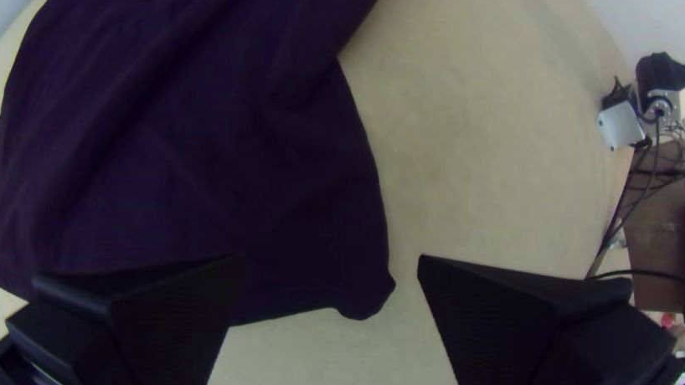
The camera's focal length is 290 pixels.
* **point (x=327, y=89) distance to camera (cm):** 19.0
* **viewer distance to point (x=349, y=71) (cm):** 20.3
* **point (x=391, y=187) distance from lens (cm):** 19.7
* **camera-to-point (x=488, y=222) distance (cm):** 20.7
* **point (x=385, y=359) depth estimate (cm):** 18.2
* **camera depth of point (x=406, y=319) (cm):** 18.8
